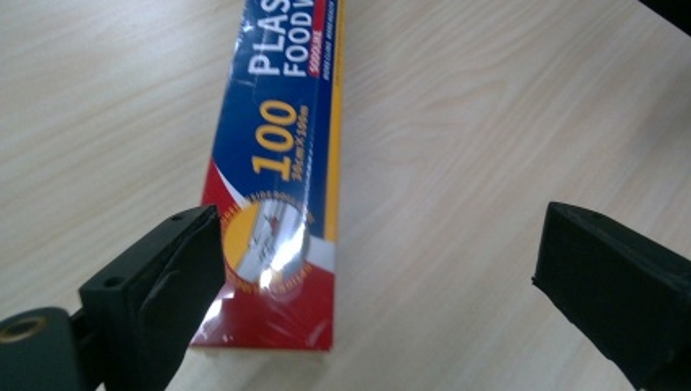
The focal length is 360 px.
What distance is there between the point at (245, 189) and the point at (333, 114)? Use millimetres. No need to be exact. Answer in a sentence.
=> The vector from the point at (245, 189) to the point at (333, 114) has a length of 49 millimeters.
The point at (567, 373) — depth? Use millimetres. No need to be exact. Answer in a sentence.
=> The point at (567, 373) has a depth from the camera of 176 millimeters.
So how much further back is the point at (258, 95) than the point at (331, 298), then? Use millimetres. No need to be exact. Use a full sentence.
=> The distance from the camera to the point at (258, 95) minus the distance to the point at (331, 298) comes out to 28 millimeters.
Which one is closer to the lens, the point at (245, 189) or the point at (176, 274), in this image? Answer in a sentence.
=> Between the point at (245, 189) and the point at (176, 274), the one more in the foreground is the point at (176, 274).
